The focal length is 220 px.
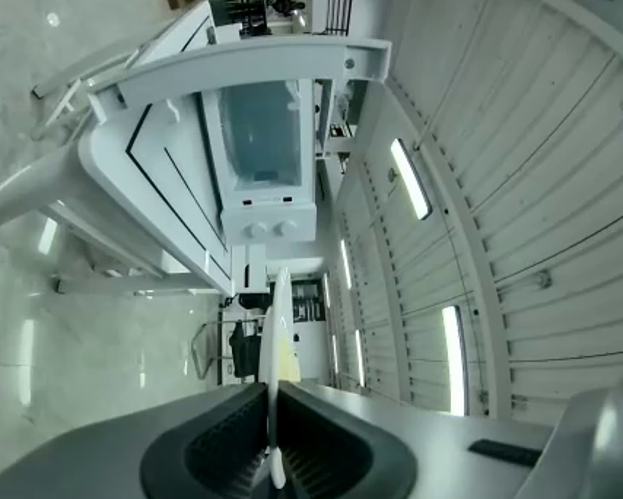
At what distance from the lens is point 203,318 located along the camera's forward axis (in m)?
2.053

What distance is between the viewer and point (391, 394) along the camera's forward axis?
320.7 cm

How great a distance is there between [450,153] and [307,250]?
104.91 inches

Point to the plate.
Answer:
(279, 343)

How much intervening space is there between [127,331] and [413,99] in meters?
3.855

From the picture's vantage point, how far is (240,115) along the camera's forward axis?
448mm

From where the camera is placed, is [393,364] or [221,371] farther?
[393,364]

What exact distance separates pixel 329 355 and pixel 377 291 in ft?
4.699

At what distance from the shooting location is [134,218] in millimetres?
218

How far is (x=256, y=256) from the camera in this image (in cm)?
125.3

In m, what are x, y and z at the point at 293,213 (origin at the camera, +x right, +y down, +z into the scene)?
(-0.041, -0.087, 0.534)

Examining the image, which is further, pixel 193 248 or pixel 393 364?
pixel 393 364

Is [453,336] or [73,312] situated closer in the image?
[73,312]

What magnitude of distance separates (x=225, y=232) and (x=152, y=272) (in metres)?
0.252

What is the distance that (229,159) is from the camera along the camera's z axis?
1.617ft

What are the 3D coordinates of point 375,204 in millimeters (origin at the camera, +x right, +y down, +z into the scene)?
(1131, -785, 3940)

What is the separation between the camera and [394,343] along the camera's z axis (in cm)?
328.8

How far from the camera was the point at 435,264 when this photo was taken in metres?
2.657
